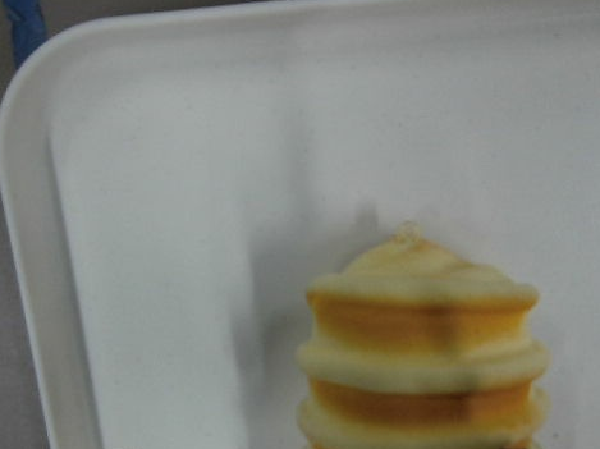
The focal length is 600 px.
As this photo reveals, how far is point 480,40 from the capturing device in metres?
0.16

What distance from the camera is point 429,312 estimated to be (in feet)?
0.45

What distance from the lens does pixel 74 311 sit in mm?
169

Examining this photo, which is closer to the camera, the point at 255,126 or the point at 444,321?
the point at 444,321

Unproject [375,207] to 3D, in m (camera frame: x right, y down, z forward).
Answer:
(0.021, -0.005, 0.169)

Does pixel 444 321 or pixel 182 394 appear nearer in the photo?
pixel 444 321

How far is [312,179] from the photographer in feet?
0.55

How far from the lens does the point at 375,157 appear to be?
0.17 m

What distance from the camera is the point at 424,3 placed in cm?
15.7

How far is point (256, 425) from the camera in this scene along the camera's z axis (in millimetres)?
179

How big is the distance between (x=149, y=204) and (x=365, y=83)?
6.8cm

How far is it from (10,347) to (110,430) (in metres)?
0.04

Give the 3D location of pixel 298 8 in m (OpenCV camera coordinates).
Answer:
(0.000, -0.054, 0.152)

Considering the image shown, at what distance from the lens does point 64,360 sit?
6.67 inches

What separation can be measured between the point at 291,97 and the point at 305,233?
38 millimetres

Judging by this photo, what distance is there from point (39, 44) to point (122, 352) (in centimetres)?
8.9

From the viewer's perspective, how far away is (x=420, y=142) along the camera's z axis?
0.17m

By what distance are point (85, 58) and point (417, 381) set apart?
116mm

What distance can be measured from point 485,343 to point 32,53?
5.47 inches

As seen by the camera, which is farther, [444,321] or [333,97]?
[333,97]

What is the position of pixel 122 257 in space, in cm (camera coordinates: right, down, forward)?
(-5.1, 0.9, 16.8)
